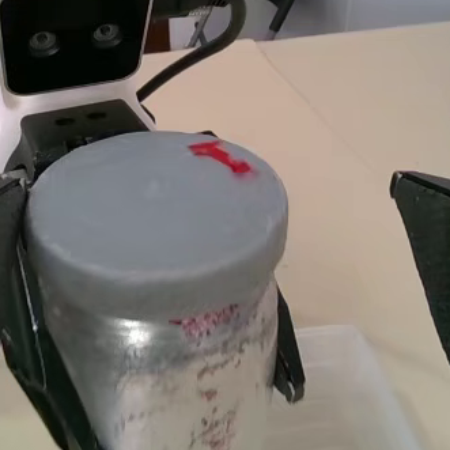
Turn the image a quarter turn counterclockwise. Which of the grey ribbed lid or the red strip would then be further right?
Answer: The grey ribbed lid.
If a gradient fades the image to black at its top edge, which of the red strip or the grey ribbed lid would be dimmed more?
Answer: The red strip.
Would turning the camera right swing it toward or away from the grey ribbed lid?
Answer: Away from.
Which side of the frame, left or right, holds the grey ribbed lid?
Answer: Left.
